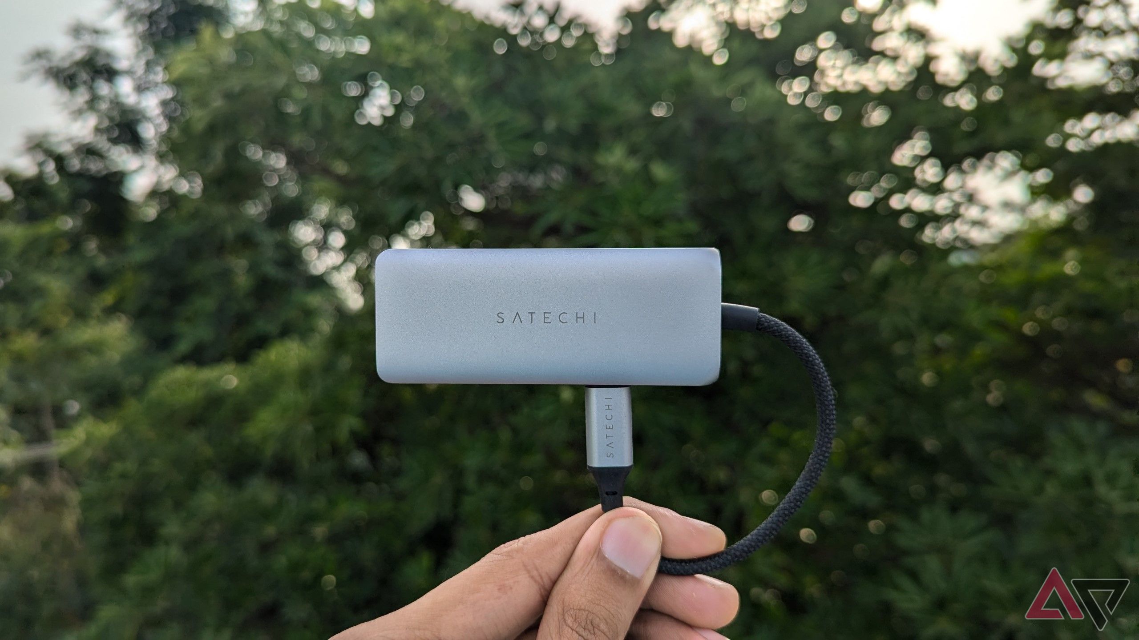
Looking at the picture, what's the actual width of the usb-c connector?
13 millimeters

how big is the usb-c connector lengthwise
33 millimeters

